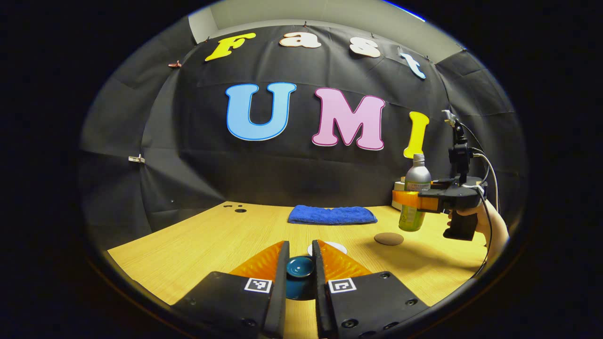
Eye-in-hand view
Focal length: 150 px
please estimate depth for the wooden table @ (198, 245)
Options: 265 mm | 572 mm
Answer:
265 mm
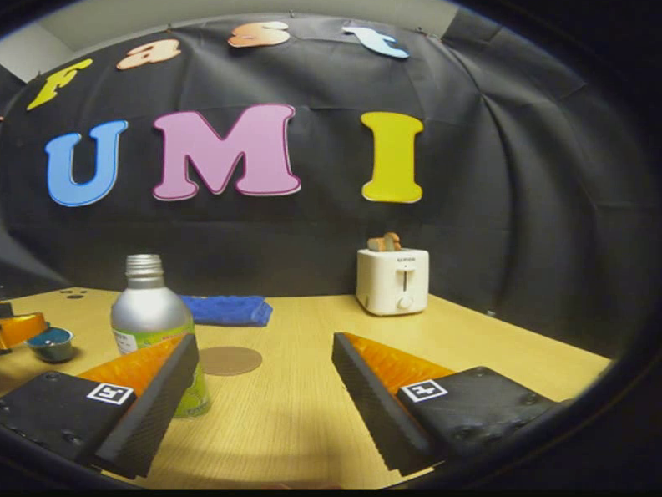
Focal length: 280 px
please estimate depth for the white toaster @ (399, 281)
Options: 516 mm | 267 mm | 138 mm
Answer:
516 mm
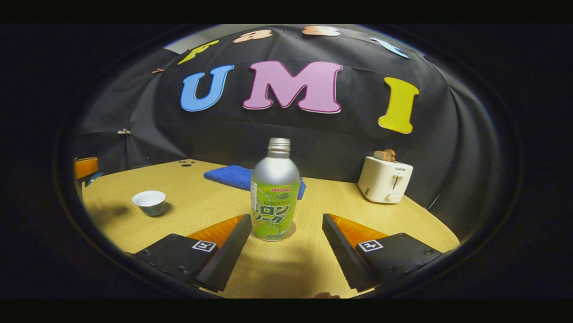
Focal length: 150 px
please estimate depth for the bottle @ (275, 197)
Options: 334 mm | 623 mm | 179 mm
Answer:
179 mm
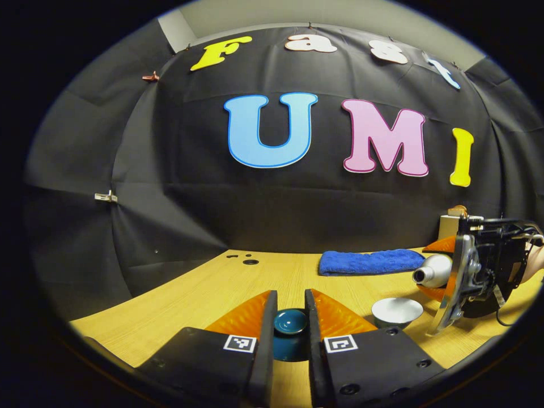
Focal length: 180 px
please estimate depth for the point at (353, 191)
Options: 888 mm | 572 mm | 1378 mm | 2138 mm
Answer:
572 mm
